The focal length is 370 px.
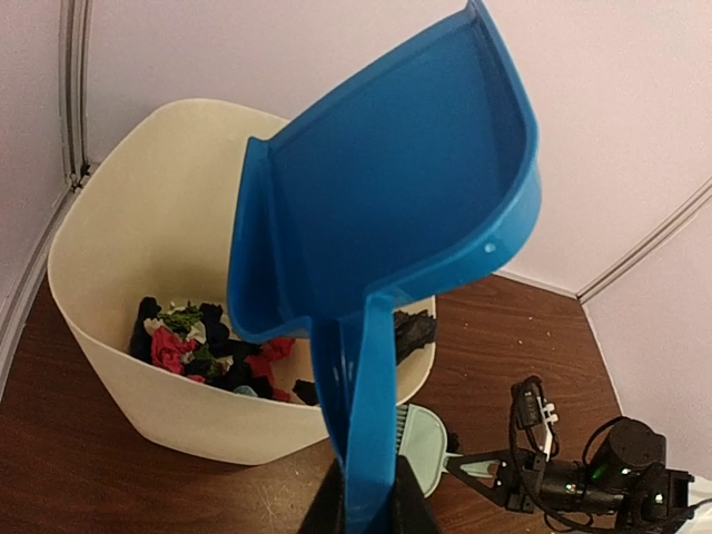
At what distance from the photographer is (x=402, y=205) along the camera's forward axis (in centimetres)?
10.9

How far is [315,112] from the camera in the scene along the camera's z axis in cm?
15.4

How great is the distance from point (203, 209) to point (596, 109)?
59.7 cm

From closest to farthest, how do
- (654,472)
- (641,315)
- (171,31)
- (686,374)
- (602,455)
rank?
1. (654,472)
2. (602,455)
3. (171,31)
4. (686,374)
5. (641,315)

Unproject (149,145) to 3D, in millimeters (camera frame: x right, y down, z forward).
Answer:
(-143, -88, 209)

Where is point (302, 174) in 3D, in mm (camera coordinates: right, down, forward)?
(-26, -43, 148)

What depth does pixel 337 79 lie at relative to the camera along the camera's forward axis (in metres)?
0.445

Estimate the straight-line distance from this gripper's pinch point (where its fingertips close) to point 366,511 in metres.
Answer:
0.027

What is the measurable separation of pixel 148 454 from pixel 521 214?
39.0 cm

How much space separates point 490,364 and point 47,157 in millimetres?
750

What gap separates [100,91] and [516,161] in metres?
0.562

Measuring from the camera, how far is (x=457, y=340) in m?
0.595

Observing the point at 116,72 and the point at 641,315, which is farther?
the point at 641,315

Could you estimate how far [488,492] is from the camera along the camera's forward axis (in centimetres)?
33.5

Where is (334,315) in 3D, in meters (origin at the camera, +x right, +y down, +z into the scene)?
(-0.010, 0.012, 0.117)

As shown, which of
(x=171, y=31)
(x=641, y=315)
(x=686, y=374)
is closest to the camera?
(x=171, y=31)

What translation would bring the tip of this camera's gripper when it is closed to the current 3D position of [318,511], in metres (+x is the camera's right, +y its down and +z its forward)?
(-0.011, -0.005, -0.027)

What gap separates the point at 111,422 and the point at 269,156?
0.325 metres

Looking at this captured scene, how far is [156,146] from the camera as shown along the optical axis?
21.8cm

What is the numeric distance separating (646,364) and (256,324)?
3.157 ft

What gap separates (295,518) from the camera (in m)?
0.333

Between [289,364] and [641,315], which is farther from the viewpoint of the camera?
[641,315]

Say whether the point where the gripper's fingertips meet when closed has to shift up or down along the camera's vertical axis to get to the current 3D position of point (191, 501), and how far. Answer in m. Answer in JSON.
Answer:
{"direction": "down", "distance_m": 0.167}

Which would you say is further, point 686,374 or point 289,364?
point 686,374

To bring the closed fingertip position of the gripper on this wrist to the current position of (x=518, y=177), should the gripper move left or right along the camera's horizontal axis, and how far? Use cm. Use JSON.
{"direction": "right", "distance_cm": 3.0}

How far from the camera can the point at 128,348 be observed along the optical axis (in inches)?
11.48

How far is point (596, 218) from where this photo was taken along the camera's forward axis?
700 mm
